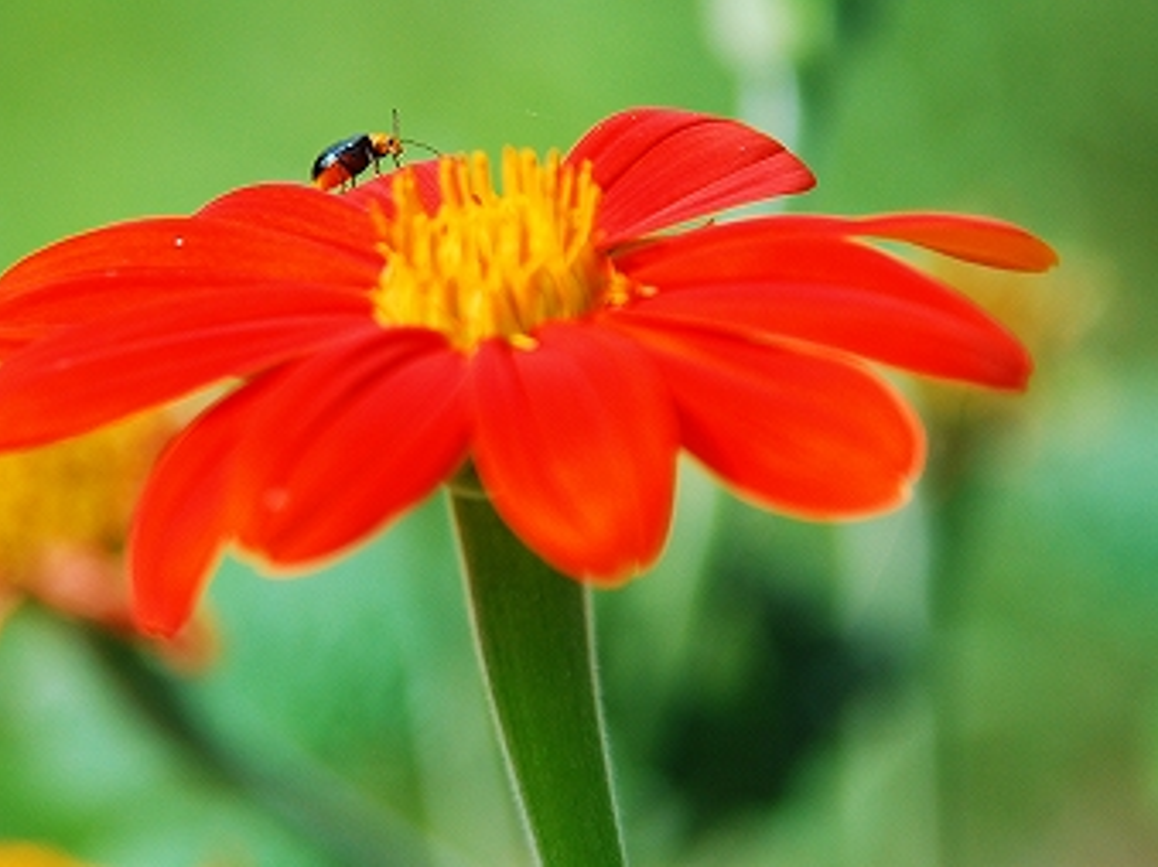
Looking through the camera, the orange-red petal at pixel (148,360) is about 0.182 m away.
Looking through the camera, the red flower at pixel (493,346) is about 0.188 m away.
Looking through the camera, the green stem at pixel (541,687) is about 0.185 m away.
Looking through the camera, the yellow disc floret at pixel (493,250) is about 0.202 m away.
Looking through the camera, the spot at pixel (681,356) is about 0.181 m away.
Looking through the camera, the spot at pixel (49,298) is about 0.197 m away.
